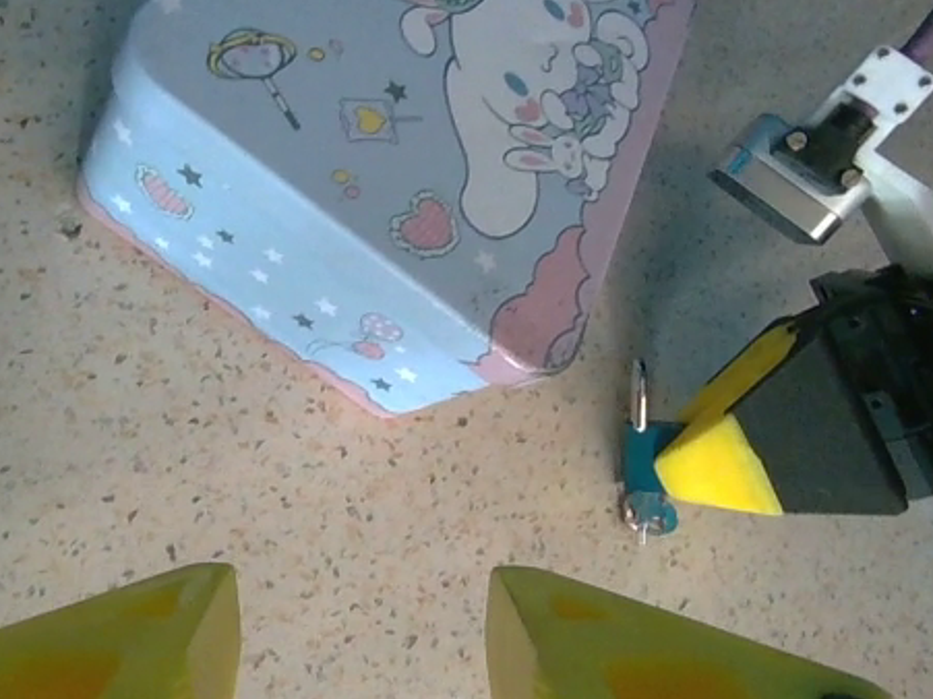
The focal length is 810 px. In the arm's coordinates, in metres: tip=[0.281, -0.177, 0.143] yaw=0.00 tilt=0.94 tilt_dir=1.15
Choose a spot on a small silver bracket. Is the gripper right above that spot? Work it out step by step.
Small silver bracket: pixel (818, 162)
Where the gripper would land: (111, 607)
Error right in the image: about 0.172 m
Error up in the image: about 0.125 m
Image right, in the arm's axes = (cos(yaw), sin(yaw)) = (cos(0.00), sin(0.00)) = (1.000, 0.000)
Image up, in the arm's axes = (-sin(yaw), cos(yaw)) = (0.000, 1.000)
Move = error right * image right + error up * image up = 0.172 * (1.000, 0.000) + 0.125 * (0.000, 1.000) = (0.172, 0.125) m
Goal = tip + move = (0.281, -0.177) + (0.172, 0.125) = (0.453, -0.052) m
Length of the move = sqrt(0.172^2 + 0.125^2) = 0.213 m
Lined up (within 0.02 m)? 0.213 >= 0.02, so no
